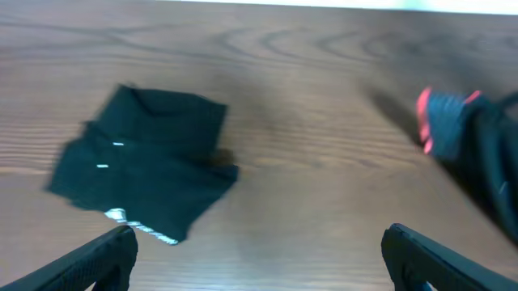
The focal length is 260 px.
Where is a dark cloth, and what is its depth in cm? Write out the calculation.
Pixel: (148, 141)
Edges: (83, 132), (232, 183)
Size in pixels = √((232 − 83)² + (183 − 132)²) = 157 px
Actual size ≈ 22.0 cm
Depth = focal length × actual size ÷ size in pixels = 260 × 22.0 ÷ 157 = 36.4 cm
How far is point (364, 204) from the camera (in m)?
0.42
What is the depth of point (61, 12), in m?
0.49
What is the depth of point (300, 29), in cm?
52.3
